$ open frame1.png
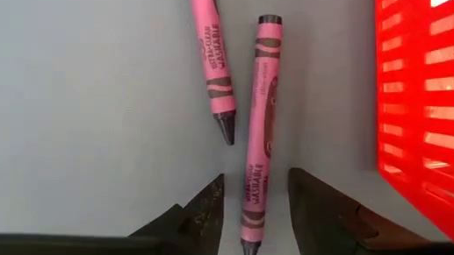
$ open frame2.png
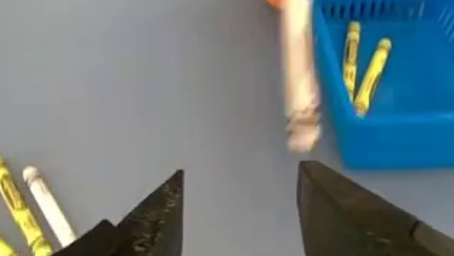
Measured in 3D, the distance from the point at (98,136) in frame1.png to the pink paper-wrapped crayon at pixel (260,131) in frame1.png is 5.8 cm.
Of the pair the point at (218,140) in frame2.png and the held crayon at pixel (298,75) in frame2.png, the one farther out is the point at (218,140) in frame2.png.
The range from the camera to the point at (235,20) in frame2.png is 34.5 cm.
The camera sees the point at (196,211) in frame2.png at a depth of 24.3 cm.
